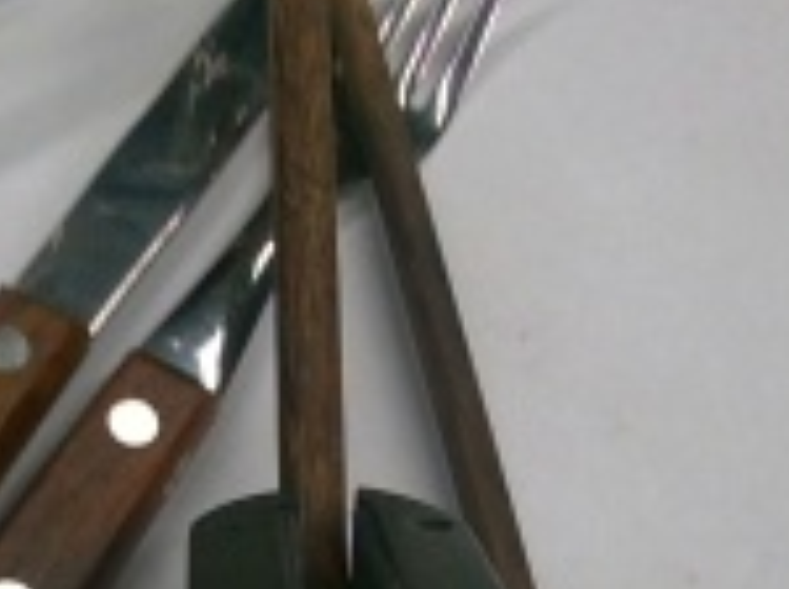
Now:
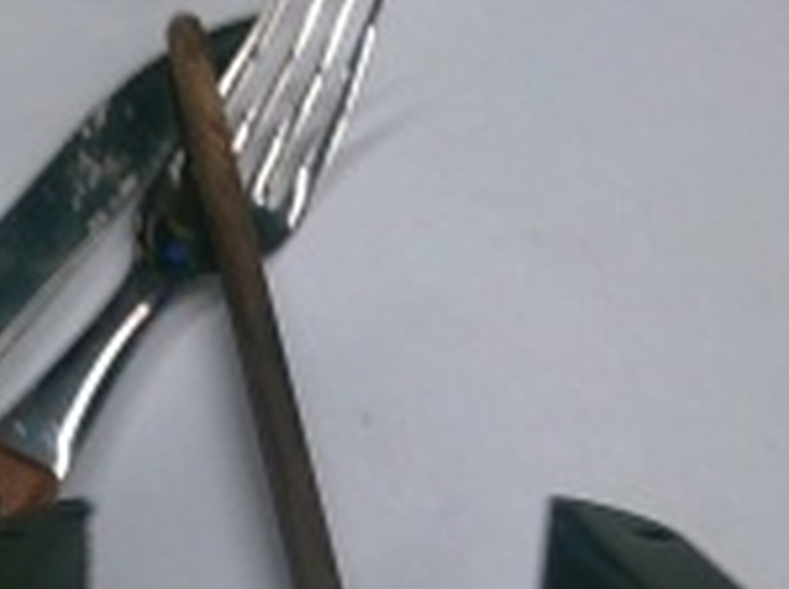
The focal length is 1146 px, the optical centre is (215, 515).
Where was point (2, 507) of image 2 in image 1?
[165, 427]
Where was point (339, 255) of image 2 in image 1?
[492, 156]
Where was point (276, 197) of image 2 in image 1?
[422, 93]
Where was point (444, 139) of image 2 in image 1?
[596, 31]
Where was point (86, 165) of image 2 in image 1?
[225, 62]
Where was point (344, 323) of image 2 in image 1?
[498, 231]
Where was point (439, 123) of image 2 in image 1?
[590, 14]
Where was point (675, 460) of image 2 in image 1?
out of view
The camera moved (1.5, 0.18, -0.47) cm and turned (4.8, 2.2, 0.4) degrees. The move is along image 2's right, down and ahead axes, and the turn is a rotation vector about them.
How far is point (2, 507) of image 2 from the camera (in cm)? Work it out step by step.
Match in image 1: (165, 427)
Lens distortion: small
With the camera's turn undone = (165, 427) rotated by (-4.8, -2.2, -0.4) degrees = (121, 524)
Disparity in x = 121 - 2 = 119 px
Pixels from centre = 121 - 215 = -94 px
Depth = (focal length * move right - pixels from centre * move ahead) / disparity = (1146 * 1.5 - (-94) * (-0.47)) / 119 = (1719 - 44.18) / 119 = 1674.82 / 119 = 14.1 cm
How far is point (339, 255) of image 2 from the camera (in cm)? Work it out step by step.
Match in image 1: (492, 156)
Lens distortion: small
With the camera's turn undone = (492, 156) rotated by (-4.8, -2.2, -0.4) degrees = (438, 260)
Disparity in x = 438 - 339 = 99 px
Pixels from centre = 438 - 215 = 223 px
Depth = (focal length * move right - pixels from centre * move ahead) / disparity = (1146 * 1.5 - 223 * (-0.47)) / 99 = (1719 - (-104.81)) / 99 = 1823.81 / 99 = 18.4 cm
